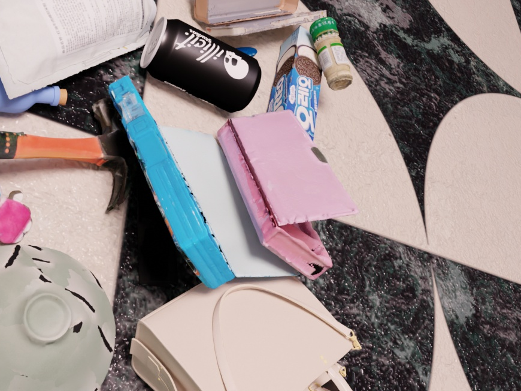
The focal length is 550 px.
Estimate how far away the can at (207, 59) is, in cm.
72.2
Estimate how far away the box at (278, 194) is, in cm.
62.2
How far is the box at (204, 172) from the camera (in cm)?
59.3
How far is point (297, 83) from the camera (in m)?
0.785
